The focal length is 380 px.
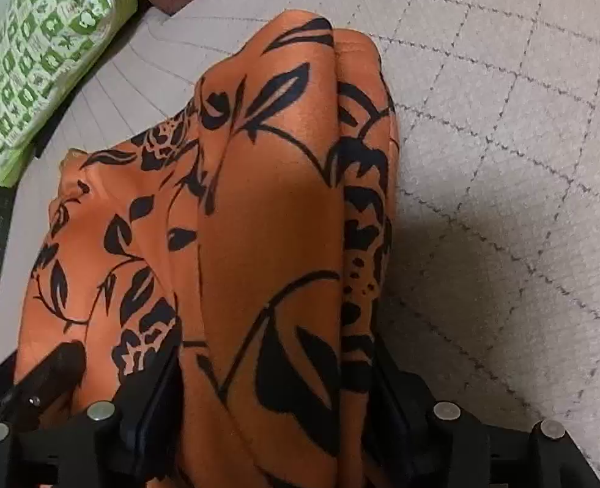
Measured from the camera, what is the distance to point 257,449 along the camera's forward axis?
0.072 metres

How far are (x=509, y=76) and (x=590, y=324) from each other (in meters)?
0.094

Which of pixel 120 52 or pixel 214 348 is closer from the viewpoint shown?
pixel 214 348

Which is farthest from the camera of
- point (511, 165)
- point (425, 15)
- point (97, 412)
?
point (425, 15)

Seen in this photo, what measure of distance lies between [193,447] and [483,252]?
0.101 meters

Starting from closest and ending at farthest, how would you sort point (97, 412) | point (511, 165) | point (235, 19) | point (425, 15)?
point (97, 412) → point (511, 165) → point (425, 15) → point (235, 19)

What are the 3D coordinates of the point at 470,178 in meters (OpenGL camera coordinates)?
(0.060, 0.022, -0.122)

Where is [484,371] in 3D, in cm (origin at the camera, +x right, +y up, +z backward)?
(5.7, -3.8, -10.1)

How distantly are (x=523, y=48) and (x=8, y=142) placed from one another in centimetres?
73.7

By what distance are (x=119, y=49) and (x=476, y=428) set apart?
1.905ft

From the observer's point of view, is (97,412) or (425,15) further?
(425,15)

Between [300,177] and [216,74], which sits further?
[216,74]

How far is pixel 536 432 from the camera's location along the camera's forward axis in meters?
0.067

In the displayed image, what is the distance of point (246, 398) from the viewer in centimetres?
7.5

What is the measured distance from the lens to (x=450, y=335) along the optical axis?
11.1cm

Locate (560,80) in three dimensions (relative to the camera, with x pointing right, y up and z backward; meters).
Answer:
(0.098, 0.059, -0.106)

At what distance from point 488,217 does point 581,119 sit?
51 mm

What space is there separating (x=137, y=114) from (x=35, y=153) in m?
0.419

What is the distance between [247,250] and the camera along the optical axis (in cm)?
8.3

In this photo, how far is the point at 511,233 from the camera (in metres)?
0.108

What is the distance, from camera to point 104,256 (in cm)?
16.2

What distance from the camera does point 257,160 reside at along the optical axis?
0.088m

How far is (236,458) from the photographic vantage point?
7.2cm
